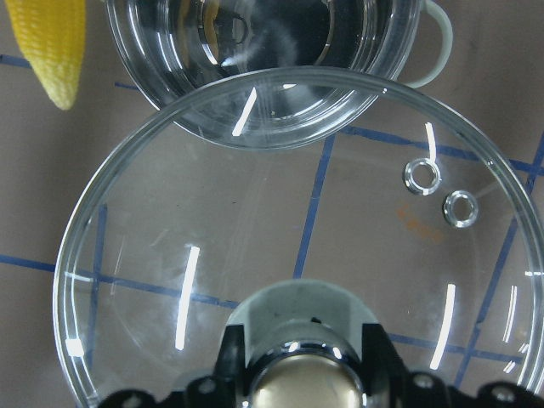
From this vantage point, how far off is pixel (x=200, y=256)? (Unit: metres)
0.429
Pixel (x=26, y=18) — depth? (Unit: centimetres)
29.0
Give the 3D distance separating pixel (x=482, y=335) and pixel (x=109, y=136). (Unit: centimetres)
51.1
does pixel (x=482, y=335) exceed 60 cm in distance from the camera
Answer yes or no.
no
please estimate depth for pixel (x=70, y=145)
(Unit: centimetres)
45.8
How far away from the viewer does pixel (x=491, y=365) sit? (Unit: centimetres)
49.8
